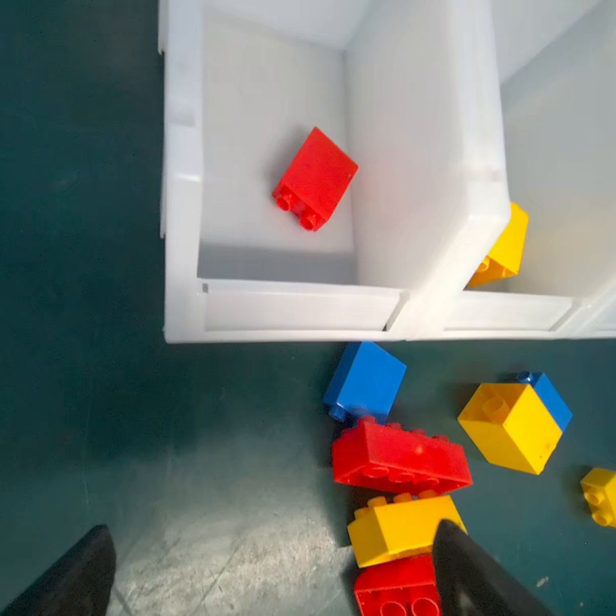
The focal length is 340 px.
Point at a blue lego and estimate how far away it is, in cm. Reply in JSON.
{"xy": [365, 383], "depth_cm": 18.3}
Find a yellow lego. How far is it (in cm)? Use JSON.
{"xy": [604, 491], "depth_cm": 23.9}
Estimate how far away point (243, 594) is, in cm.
16.8
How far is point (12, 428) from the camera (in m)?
0.143
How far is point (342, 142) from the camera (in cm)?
20.6
